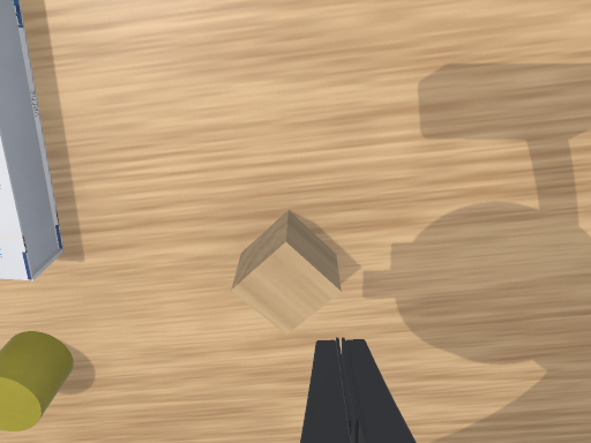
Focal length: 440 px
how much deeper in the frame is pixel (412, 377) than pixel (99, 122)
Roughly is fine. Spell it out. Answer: Six centimetres
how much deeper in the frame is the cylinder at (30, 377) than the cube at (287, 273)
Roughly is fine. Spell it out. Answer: Three centimetres
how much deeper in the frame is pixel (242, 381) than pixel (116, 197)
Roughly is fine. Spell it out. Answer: Five centimetres
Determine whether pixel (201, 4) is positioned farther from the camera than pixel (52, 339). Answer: No
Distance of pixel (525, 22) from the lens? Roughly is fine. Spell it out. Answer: Seventeen centimetres
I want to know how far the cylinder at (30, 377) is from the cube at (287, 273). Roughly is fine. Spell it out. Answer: Fourteen centimetres
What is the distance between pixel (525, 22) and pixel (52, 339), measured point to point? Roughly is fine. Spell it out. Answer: Twenty-seven centimetres
